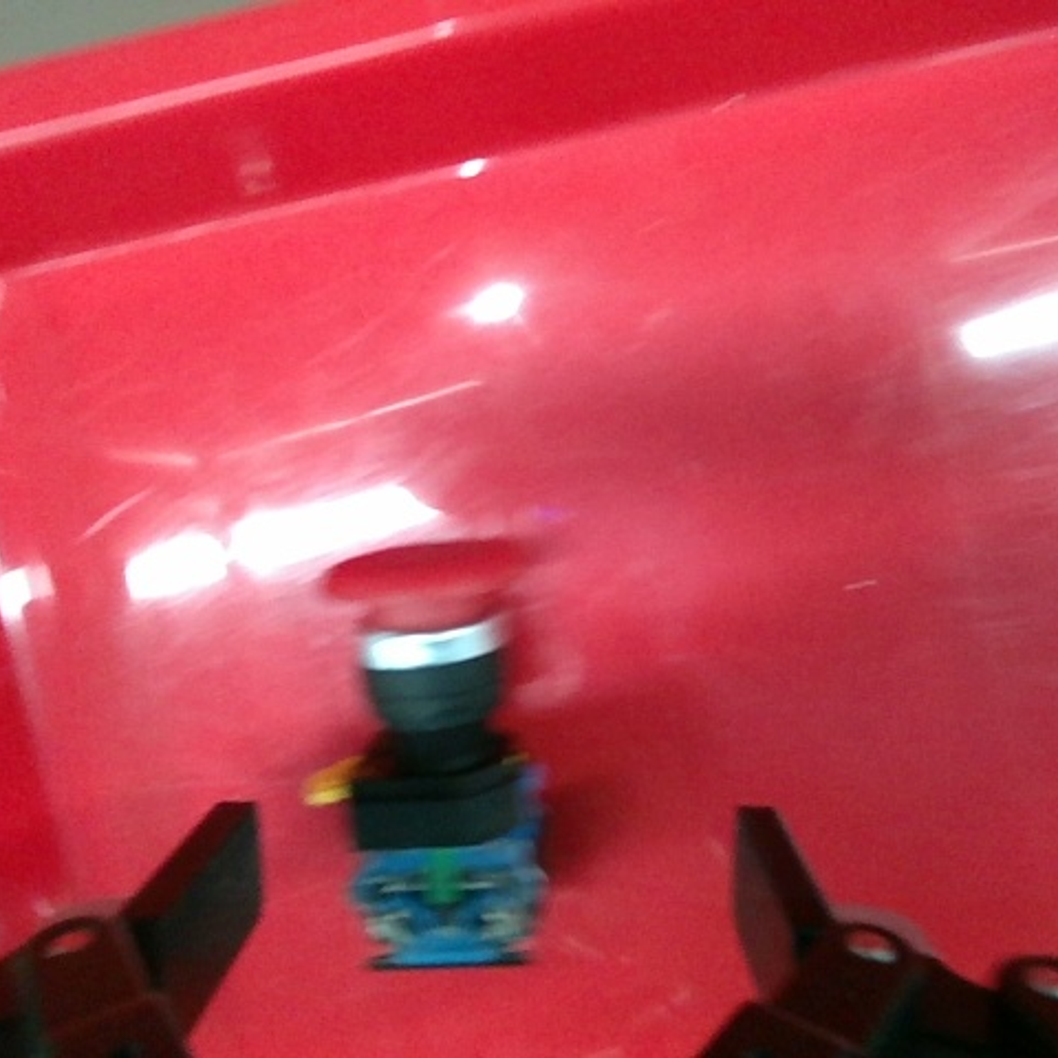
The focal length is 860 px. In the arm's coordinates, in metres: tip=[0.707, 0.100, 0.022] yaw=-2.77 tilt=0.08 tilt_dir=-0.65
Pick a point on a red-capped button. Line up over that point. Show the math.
Red-capped button: at (437, 750)
Spot straight below the gripper: (497, 861)
Offset right in the picture ≈ -0.011 m
Offset up in the picture ≈ 0.022 m
Picture right, in the arm's axes = (cos(yaw), sin(yaw)) = (cos(-2.77), sin(-2.77)) = (-0.932, -0.363)
Picture up, in the arm's axes = (-sin(yaw), cos(yaw)) = (0.363, -0.932)
Move = offset right · picture right + offset up · picture up = -0.011 · (-0.932, -0.363) + 0.022 · (0.363, -0.932) = (0.018, -0.017) m
New position = tip + move = (0.707, 0.100) + (0.018, -0.017) = (0.725, 0.083) m
Length of the move = √(0.018² + (-0.017)²) = 0.025 m
Lined up to begin with (within 0.02 m)? 0.025 ≥ 0.02, so no
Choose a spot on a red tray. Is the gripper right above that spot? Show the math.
Red tray: at (942, 549)
Spot straight below the gripper: (497, 861)
Offset right in the picture ≈ 0.093 m
Offset up in the picture ≈ 0.058 m
Picture right, in the arm's axes = (cos(yaw), sin(yaw)) = (cos(-2.77), sin(-2.77)) = (-0.932, -0.363)
Picture up, in the arm's axes = (-sin(yaw), cos(yaw)) = (0.363, -0.932)
Move = offset right · picture right + offset up · picture up = 0.093 · (-0.932, -0.363) + 0.058 · (0.363, -0.932) = (-0.066, -0.088) m
New position = tip + move = (0.707, 0.100) + (-0.066, -0.088) = (0.641, 0.012) m
Length of the move = √((-0.066)² + (-0.088)²) = 0.110 m
Lined up (within 0.02 m)? 0.110 ≥ 0.02, so no
